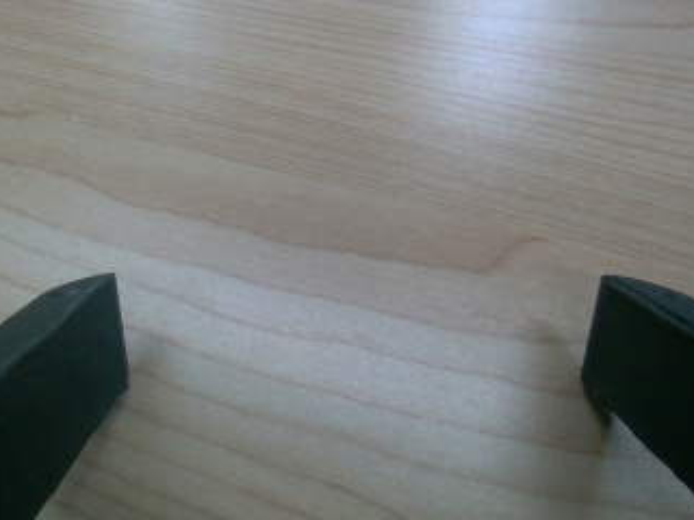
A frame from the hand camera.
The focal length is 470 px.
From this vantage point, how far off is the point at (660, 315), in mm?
72 mm.
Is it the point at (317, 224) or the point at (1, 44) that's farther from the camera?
The point at (1, 44).
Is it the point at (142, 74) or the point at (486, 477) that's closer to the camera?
The point at (486, 477).
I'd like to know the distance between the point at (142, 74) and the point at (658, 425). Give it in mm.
144 mm.
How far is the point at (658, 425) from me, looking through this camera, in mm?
73 mm.
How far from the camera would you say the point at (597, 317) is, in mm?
84 mm.
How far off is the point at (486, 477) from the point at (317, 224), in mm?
63 mm.
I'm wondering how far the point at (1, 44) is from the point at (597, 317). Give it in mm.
173 mm.
